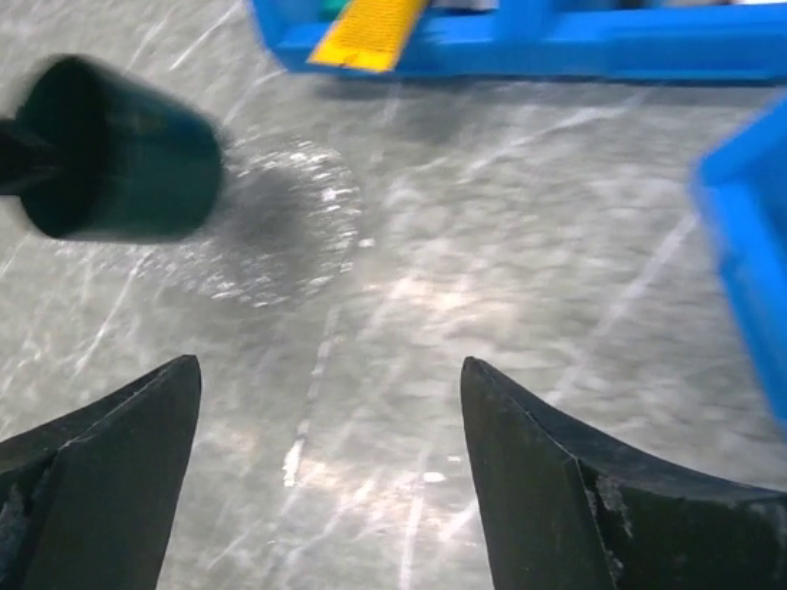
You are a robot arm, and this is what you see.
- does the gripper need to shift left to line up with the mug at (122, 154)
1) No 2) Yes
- 2
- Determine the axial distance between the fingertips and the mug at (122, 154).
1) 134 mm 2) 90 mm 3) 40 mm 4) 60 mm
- 1
